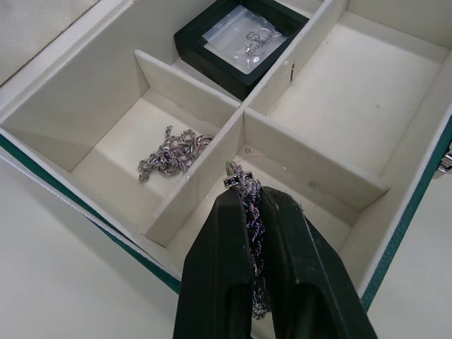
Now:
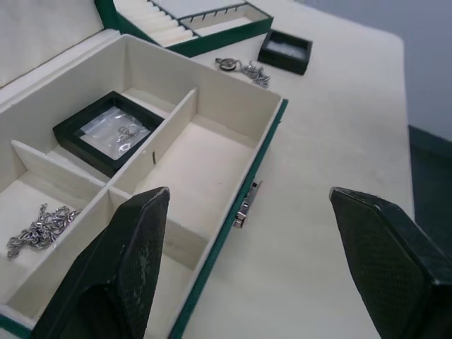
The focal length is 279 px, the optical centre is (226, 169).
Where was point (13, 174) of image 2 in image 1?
[137, 90]
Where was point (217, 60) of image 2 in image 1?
out of view
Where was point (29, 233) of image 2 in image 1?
[157, 157]
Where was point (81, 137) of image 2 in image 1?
[205, 46]
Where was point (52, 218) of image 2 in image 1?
[178, 142]
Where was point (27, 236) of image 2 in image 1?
[155, 160]
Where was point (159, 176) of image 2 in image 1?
[297, 96]
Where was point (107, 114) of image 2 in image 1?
[232, 16]
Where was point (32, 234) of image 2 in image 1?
[160, 159]
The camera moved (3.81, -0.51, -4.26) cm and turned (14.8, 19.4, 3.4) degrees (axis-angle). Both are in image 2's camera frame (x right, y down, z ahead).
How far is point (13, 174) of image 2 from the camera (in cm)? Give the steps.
In image 1: (137, 90)
Lens distortion: small
Without the rotation = (137, 90) rotated by (-14.8, -19.4, -3.4) degrees = (18, 166)
Shift in y = 166 - 174 = -8 px, too small to triangulate
Depth ~ 20.2 cm
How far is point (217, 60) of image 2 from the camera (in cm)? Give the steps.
In image 1: out of view, so can't triangulate
Depth ~ 37.2 cm
